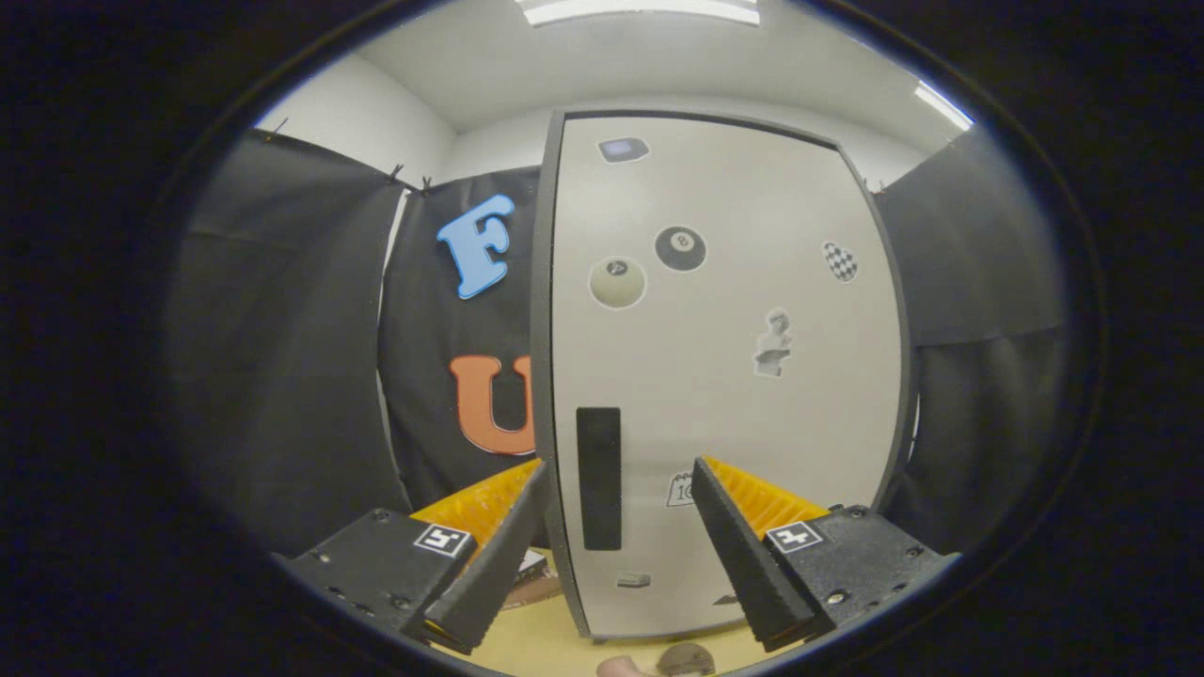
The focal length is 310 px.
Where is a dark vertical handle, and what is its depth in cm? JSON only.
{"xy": [599, 479], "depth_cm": 23.1}
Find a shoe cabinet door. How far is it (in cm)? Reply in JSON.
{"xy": [724, 377], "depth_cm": 23.3}
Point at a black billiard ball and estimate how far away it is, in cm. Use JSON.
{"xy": [680, 248], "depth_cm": 23.8}
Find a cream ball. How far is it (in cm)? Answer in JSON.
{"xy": [618, 282], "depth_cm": 24.0}
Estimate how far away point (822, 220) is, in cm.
23.1
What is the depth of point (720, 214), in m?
0.237
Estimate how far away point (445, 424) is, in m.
0.863
